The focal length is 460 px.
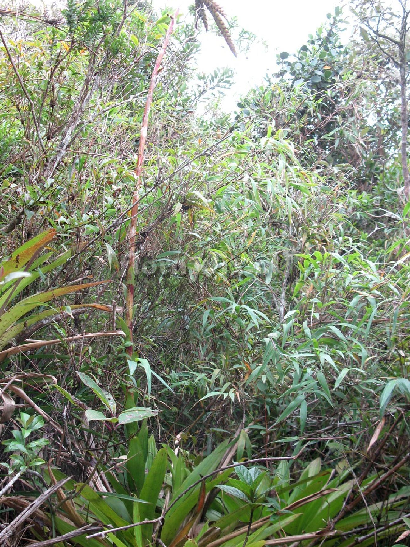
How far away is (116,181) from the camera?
2.10 meters

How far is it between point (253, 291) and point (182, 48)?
1.52 metres

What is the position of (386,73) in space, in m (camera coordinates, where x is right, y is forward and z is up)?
(1.42, 3.57, 1.56)

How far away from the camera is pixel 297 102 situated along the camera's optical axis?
3.57 metres

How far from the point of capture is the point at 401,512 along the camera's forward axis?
1.61 m

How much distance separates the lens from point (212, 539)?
5.11 feet

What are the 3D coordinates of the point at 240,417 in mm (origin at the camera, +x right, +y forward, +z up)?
(170, 2187, -685)

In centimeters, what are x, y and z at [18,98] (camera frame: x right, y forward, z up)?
(-88, 215, 83)

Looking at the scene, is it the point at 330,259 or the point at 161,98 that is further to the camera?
the point at 161,98

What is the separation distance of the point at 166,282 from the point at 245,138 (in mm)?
881

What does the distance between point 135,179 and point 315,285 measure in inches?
39.0

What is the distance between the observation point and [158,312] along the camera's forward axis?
2.23m

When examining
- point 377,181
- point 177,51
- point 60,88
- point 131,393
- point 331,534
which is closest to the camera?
point 331,534

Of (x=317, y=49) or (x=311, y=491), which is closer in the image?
(x=311, y=491)

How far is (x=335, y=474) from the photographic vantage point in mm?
1853

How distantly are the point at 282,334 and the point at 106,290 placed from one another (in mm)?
797

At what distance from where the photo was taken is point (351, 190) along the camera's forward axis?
412cm

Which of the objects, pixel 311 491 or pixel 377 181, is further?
pixel 377 181

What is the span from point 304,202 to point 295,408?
1267 mm

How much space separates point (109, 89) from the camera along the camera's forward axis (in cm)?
225

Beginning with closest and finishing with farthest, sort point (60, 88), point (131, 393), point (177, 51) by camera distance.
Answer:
point (131, 393)
point (60, 88)
point (177, 51)

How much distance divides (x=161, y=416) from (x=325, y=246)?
1376 millimetres

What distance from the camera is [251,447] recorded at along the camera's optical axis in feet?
6.57
